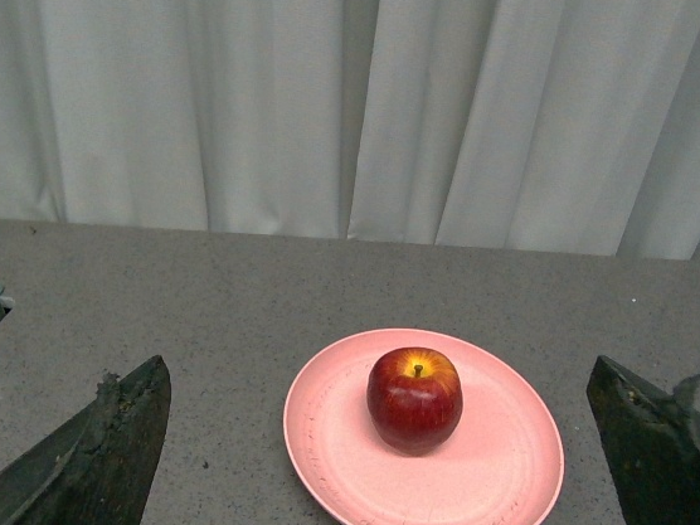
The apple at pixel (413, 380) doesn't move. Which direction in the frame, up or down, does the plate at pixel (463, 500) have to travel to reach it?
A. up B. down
A.
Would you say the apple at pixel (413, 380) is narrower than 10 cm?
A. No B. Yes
B.
